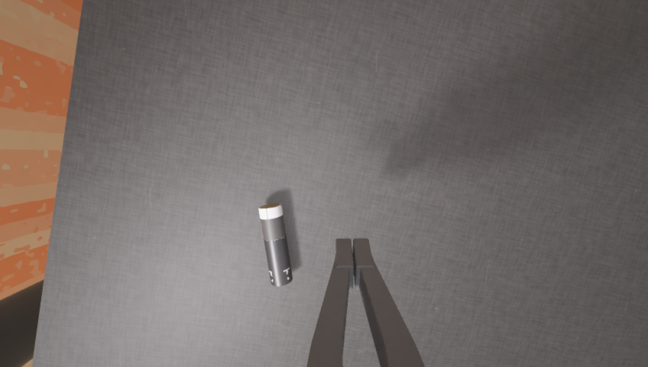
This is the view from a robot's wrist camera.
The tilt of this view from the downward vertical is 8°.
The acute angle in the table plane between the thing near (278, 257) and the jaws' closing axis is 84°.
